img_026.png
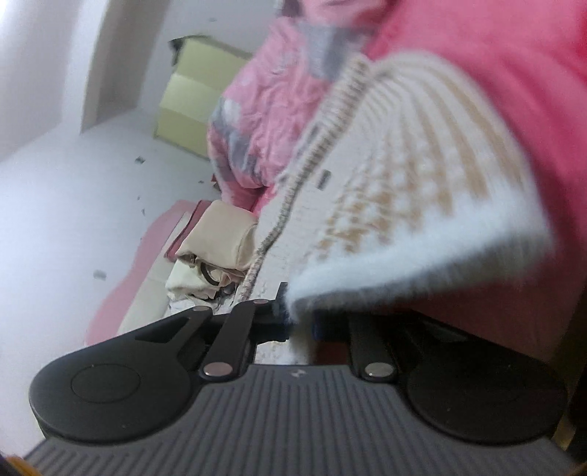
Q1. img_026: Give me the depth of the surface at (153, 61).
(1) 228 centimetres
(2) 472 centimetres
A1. 1

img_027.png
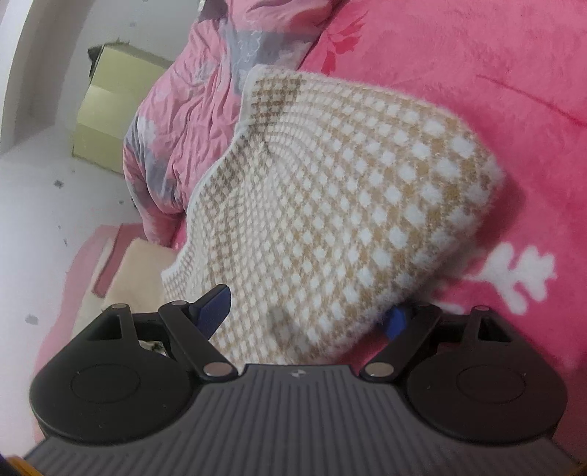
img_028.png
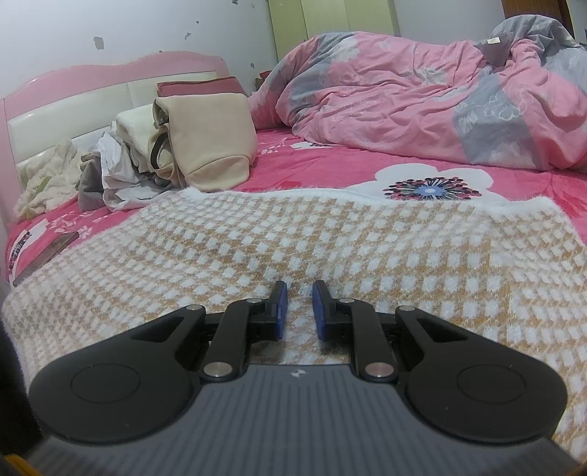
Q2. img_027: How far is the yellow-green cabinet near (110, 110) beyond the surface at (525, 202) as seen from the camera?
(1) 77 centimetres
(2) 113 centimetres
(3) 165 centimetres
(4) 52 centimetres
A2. 3

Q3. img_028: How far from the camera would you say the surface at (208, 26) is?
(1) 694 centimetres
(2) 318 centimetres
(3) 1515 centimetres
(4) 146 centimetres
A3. 4

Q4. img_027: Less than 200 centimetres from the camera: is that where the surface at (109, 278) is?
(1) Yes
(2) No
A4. 1

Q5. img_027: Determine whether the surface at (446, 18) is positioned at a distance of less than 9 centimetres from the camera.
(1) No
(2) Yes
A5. 1

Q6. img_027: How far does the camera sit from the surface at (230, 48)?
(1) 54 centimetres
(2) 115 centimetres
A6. 1

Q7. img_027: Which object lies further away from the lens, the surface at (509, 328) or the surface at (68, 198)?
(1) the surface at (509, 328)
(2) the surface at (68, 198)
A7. 2

